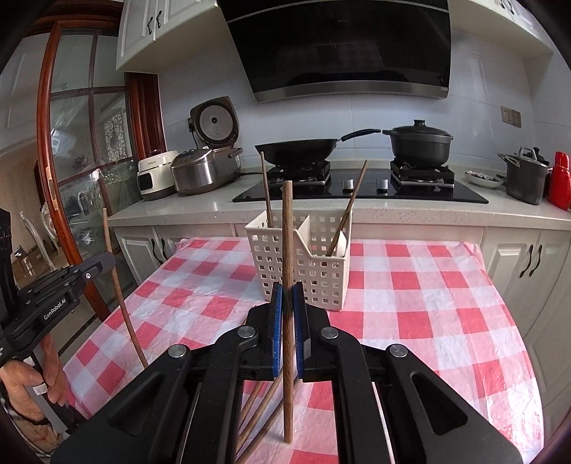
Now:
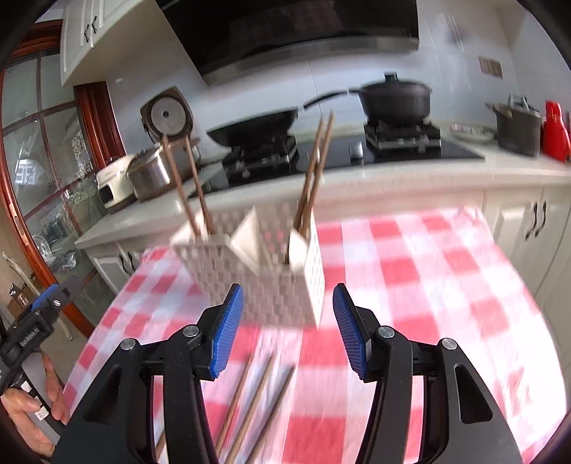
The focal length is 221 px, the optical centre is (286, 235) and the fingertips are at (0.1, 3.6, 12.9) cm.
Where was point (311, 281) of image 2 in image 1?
[345, 273]
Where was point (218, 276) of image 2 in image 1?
[276, 260]
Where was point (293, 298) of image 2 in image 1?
[330, 283]
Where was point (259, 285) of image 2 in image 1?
[308, 269]
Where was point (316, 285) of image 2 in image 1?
[346, 278]
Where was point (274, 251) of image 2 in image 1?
[317, 249]
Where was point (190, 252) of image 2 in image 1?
[260, 236]
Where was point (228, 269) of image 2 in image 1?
[284, 256]
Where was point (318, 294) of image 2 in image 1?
[346, 286]
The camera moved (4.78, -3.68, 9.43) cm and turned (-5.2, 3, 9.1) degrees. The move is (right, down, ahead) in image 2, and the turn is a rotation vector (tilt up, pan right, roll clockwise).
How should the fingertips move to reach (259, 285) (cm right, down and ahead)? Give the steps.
Match in image 1: (308, 269)
Lens distortion: small
Corrected for the turn = (308, 269) rotated by (5.2, -3, -9.1) degrees = (300, 246)
Disparity in x = 300 - 259 = 41 px
Pixels from centre = 300 - 286 = 14 px
Depth = (focal length * move right - pixels from centre * move ahead) / disparity = (221 * 4.78 - 14 * 9.43) / 41 = (1056.38 - 132.02) / 41 = 924.36 / 41 = 22.5 cm
Right of the camera = (x - centre x) * depth / focal length = (259 - 286) * 22.5 / 221 = -2.7 cm
Down from the camera = (y - centre y) * depth / focal length = (285 - 235) * 22.5 / 221 = 5.1 cm
From the fingertips = (right, down, depth) - fingertips = (-2.7, 5.1, 22.5) - (0.1, 3.6, 12.9) = (-2.8, 1.5, 9.6) cm
Between the fingers? no
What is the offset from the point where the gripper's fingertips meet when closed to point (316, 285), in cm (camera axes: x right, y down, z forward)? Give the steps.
Match in image 1: (346, 278)
Lens distortion: small
Corrected for the turn = (346, 278) rotated by (5.2, -3, -9.1) degrees = (337, 248)
Disparity in y = 248 - 285 = -37 px
Pixels from centre = 248 - 235 = 13 px
Depth = (focal length * move down - pixels from centre * move ahead) / disparity = (221 * (-3.68) - 13 * 9.43) / (-37) = (-813.28 - 122.59) / (-37) = -935.87 / (-37) = 25.3 cm
Right of the camera = (x - centre x) * depth / focal length = (316 - 286) * 25.3 / 221 = 3.4 cm
Down from the camera = (y - centre y) * depth / focal length = (285 - 235) * 25.3 / 221 = 5.7 cm
From the fingertips = (right, down, depth) - fingertips = (3.4, 5.7, 25.3) - (0.1, 3.6, 12.9) = (3.3, 2.1, 12.4) cm
Between the fingers? no
